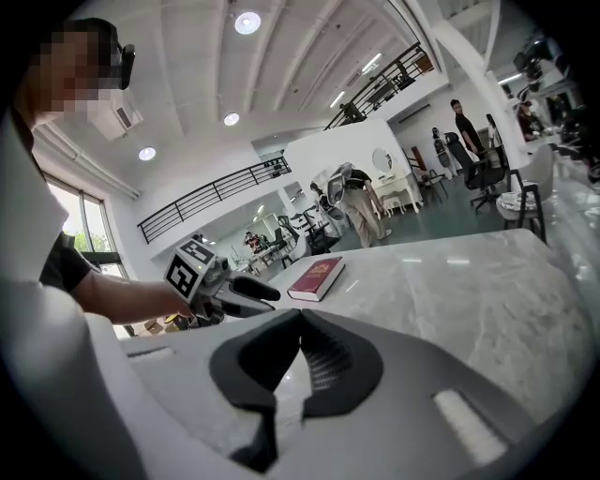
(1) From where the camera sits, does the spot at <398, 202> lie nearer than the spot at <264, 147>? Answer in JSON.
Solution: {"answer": true}
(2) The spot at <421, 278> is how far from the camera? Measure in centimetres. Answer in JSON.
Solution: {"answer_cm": 30}
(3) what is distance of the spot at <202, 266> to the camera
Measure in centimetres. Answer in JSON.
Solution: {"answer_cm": 19}
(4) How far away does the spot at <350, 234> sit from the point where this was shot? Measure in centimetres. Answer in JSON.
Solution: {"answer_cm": 354}
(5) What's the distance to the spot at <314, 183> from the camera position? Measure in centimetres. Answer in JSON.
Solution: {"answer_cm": 475}
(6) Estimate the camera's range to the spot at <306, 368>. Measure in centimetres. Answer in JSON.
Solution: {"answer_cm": 24}
